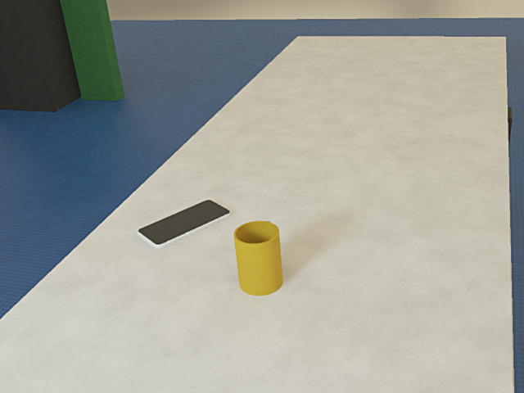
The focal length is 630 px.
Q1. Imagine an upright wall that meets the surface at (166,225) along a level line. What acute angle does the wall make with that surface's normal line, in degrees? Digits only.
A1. 0

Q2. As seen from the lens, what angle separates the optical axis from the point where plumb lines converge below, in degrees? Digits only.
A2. 62

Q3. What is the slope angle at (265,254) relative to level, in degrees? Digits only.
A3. 90

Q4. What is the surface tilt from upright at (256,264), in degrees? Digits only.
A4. 0

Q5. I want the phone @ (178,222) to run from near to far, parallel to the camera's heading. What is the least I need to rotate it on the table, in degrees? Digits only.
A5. 53

